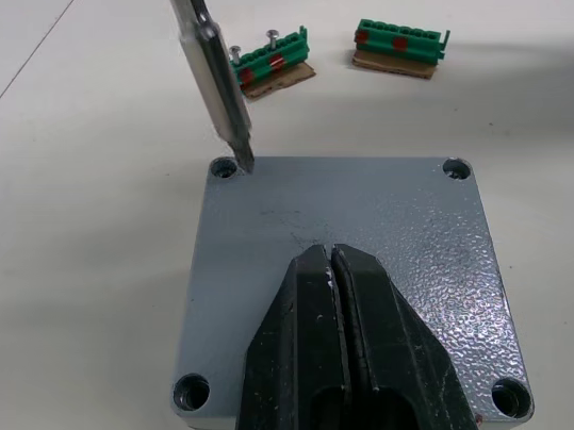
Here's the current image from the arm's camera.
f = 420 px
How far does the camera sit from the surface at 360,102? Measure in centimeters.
22.6 cm
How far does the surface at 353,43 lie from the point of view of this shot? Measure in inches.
10.0 in
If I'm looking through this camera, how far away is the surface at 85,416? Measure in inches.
5.5 in
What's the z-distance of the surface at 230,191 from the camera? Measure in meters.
0.116 m
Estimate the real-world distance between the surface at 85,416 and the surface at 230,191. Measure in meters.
0.096 m
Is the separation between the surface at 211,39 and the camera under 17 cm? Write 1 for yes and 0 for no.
1
